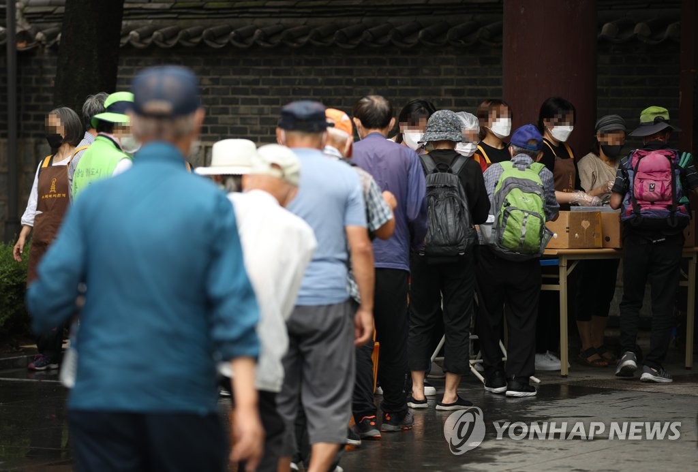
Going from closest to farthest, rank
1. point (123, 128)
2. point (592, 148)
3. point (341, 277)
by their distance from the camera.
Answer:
point (341, 277) < point (123, 128) < point (592, 148)

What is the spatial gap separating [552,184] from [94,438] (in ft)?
35.3

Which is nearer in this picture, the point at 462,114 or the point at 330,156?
the point at 330,156

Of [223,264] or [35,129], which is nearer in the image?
[223,264]

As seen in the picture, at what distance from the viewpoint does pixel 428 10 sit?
88.6ft

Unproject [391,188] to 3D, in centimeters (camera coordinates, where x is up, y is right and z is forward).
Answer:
(27, 24, 1380)

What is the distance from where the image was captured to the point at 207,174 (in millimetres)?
9578

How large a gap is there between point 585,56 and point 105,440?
15.0 meters

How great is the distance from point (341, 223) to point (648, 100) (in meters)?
14.8

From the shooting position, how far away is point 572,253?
18.2 meters

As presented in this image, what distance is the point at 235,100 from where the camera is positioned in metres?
28.8

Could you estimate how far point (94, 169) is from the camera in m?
13.7

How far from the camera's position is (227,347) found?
21.0 ft

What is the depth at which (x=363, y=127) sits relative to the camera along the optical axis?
14.1 meters

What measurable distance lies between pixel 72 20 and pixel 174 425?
59.5 feet

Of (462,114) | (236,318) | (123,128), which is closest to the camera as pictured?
(236,318)

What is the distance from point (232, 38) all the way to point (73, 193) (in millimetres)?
13701

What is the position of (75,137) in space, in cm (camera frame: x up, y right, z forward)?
(71, -196, 1759)

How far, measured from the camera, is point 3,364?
1969 cm

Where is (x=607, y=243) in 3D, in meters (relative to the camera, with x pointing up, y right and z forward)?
(-0.06, 1.98, 18.80)

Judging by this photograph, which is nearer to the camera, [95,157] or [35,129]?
[95,157]

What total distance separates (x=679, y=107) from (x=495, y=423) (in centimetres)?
865

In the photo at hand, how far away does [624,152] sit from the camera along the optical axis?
24859mm
